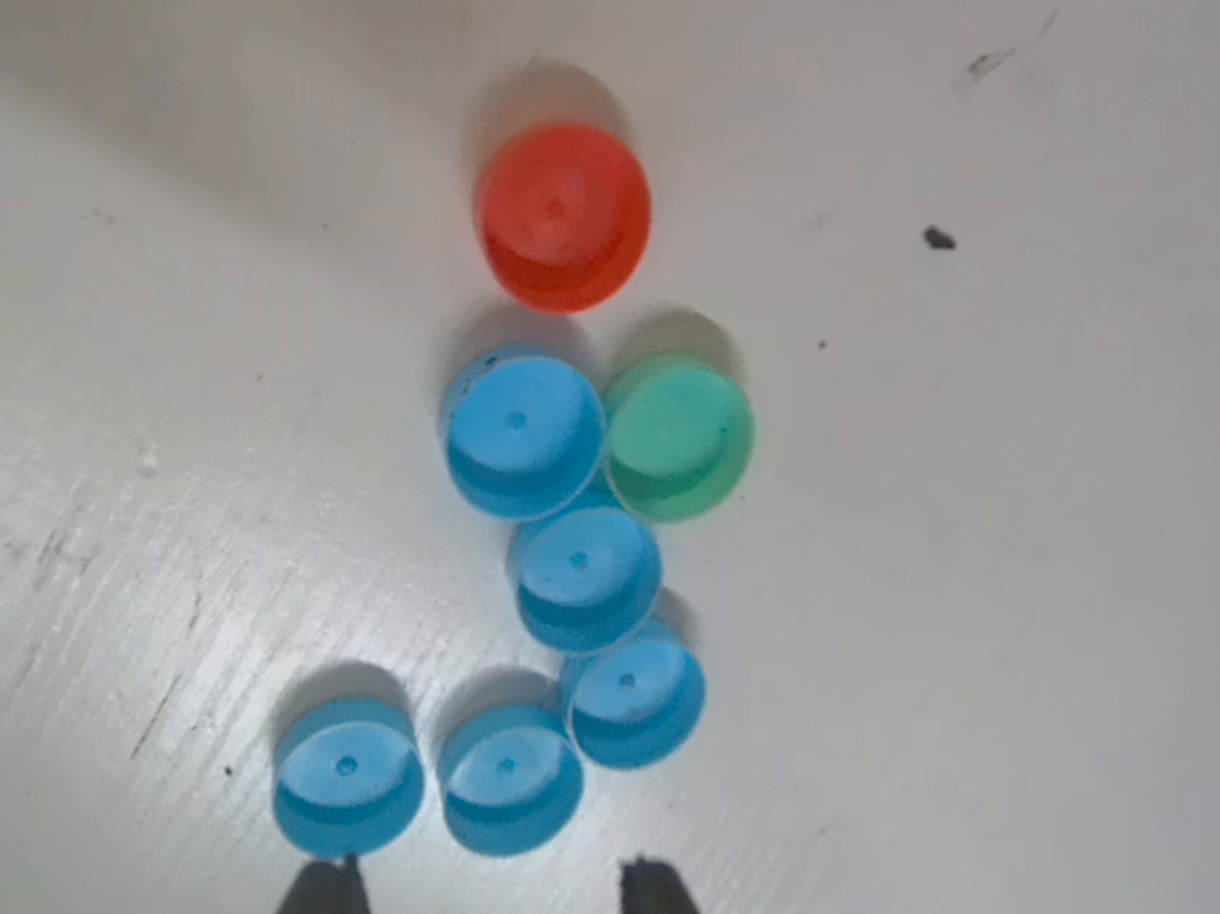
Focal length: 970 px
How do I get the blue-rimmed cap at (346, 756) to the location of the red cap at (558, 192)? Answer in camera directions: left/right, up/down, forward/back. In cm, please. 3.6 cm right; 8.9 cm up; 2.4 cm back
Would a 1.4 cm gap between the fingers be wide enough for the red cap at (558, 192)? Reply YES or NO. NO
